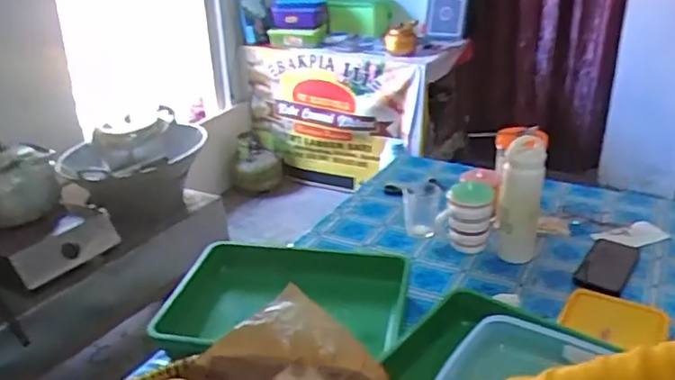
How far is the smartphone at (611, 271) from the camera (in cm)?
104.7
